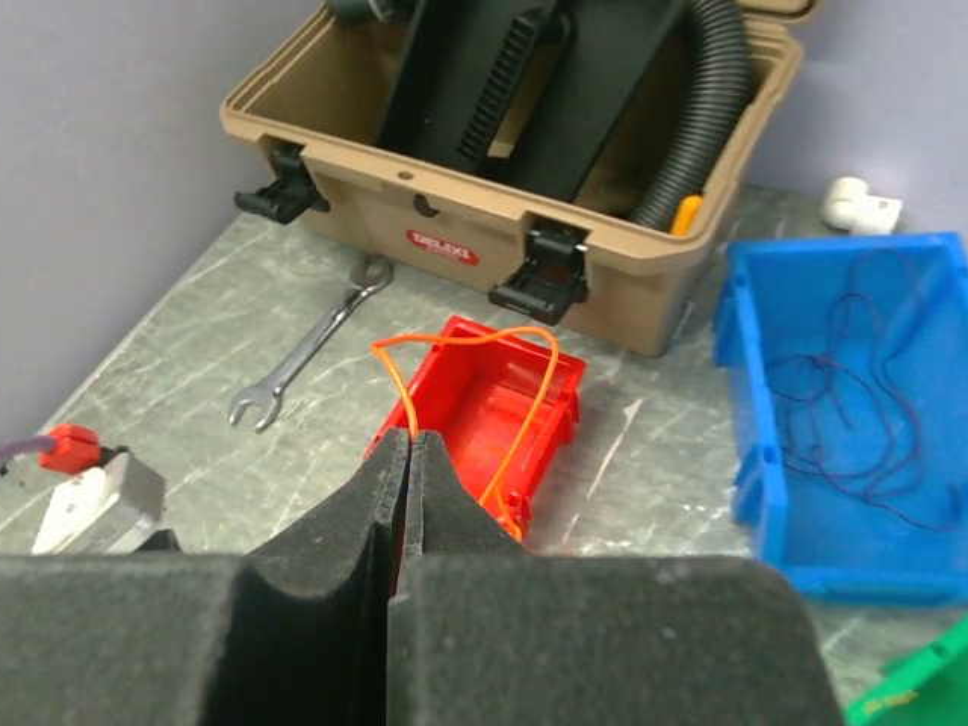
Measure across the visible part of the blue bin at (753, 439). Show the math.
Physical size ≈ 24.8 cm
Opposite edges: (882, 238), (897, 605)
Size in pixels = sqrt((897 - 882)^2 + (605 - 238)^2) = 367 px
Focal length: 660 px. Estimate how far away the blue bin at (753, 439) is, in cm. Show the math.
Depth = focal length * physical size / size in pixels = 660 * 24.8 / 367 = 44.6 cm
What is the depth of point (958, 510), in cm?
43.6
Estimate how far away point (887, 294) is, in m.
0.491
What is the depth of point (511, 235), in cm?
52.2
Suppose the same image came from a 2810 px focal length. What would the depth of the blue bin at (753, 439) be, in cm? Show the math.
Depth = focal length * physical size / size in pixels = 2810 * 24.8 / 367 = 189.9 cm
